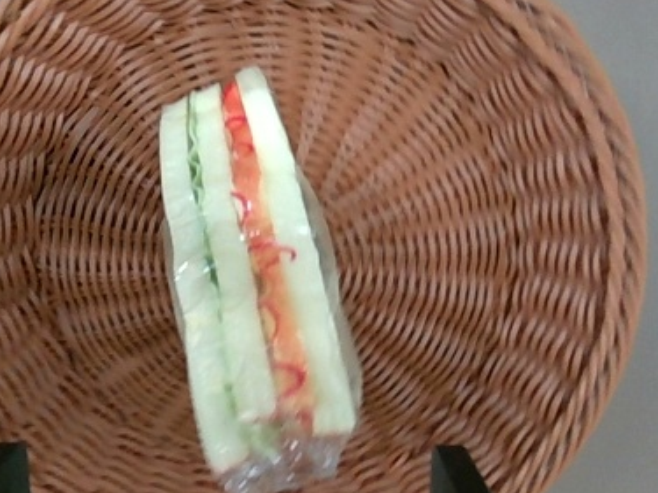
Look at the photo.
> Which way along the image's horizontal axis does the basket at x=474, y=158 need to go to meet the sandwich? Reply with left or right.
Left
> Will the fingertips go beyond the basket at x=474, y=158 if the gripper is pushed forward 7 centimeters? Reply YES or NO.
NO
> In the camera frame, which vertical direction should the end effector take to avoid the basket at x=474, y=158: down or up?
Down
